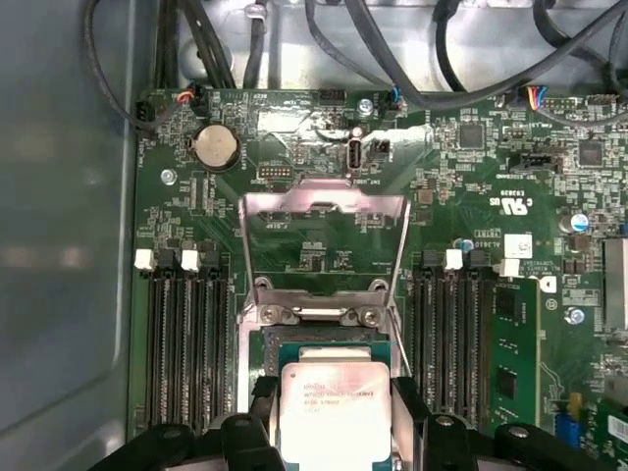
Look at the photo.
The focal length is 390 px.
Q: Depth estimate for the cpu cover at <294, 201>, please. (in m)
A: 0.19 m.
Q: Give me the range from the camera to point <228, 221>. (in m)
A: Its depth is about 0.19 m.
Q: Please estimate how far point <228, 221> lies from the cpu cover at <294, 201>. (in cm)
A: Around 3 cm.
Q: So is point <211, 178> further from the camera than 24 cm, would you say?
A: No.
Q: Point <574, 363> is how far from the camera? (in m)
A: About 0.18 m from the camera.
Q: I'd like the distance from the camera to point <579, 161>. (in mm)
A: 187 mm or so.
